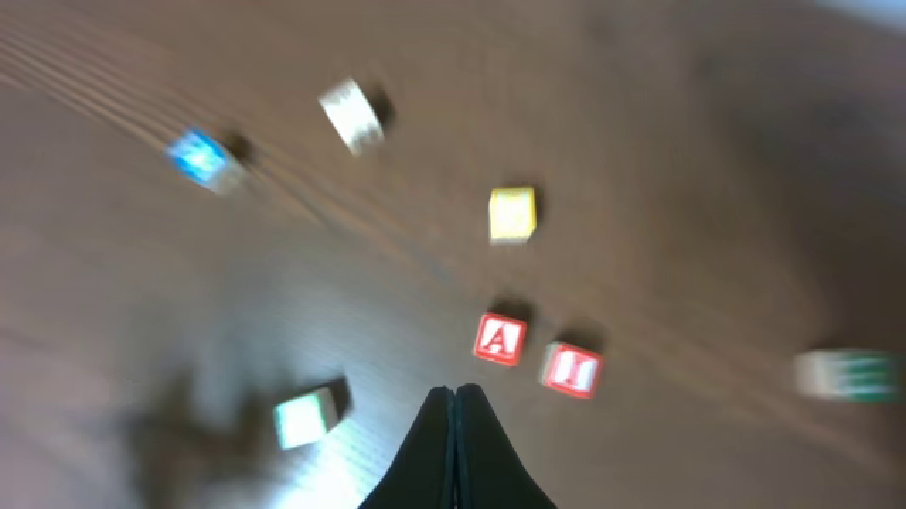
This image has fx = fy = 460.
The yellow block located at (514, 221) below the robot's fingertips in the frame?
nope
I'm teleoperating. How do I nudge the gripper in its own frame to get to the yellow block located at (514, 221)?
right by 4.6cm / down by 4.6cm / forward by 24.0cm
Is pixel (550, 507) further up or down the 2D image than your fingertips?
down
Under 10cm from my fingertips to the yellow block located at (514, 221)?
nope
